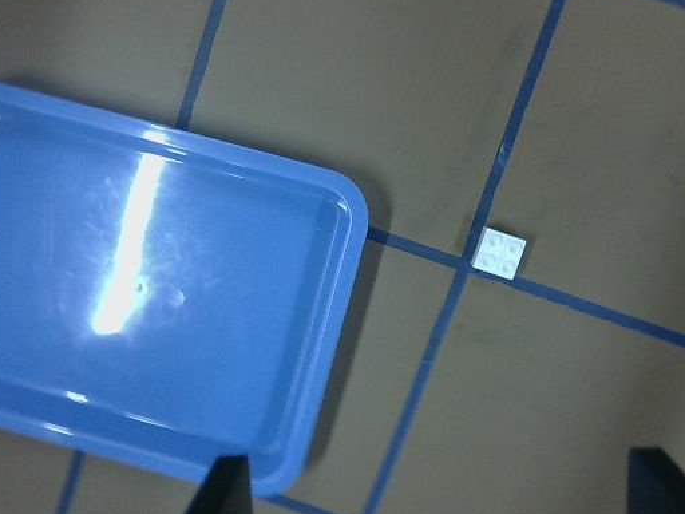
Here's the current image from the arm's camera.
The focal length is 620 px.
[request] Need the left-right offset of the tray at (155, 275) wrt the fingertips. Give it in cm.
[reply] Something like 20.2cm left.
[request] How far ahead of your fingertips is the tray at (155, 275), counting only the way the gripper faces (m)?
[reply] 0.344m.
